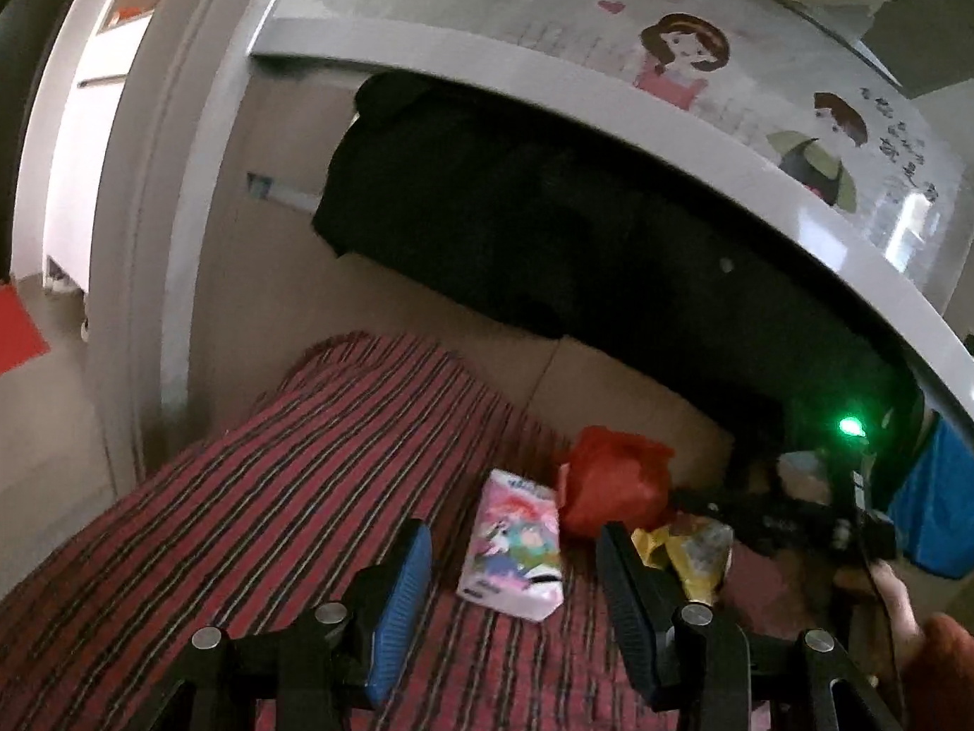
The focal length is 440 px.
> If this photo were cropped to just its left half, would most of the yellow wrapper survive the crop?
no
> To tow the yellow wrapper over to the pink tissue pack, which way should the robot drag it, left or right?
left
